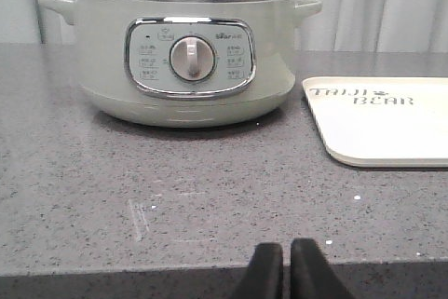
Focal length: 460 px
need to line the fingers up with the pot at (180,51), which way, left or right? left
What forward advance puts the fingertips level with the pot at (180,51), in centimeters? about 32.1 centimeters
